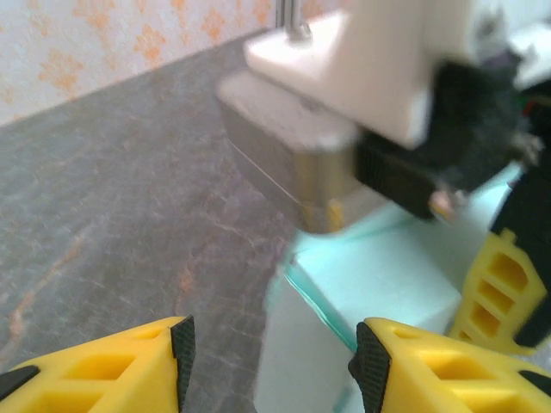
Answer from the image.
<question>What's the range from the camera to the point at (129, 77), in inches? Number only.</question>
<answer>20.6</answer>
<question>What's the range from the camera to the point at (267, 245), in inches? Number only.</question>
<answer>11.2</answer>
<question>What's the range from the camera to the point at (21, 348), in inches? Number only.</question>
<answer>8.5</answer>
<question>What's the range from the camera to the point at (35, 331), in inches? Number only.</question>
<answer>8.8</answer>
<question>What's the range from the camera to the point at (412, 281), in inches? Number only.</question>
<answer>4.5</answer>
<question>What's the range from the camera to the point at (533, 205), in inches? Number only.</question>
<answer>3.3</answer>
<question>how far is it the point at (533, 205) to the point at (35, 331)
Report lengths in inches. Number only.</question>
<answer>10.8</answer>
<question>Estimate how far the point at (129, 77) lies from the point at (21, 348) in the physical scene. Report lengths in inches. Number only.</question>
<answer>17.0</answer>
